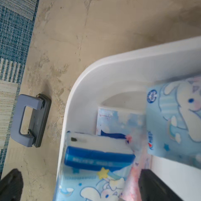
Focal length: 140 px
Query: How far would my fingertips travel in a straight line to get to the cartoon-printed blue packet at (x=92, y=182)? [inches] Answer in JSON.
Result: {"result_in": 0.5}
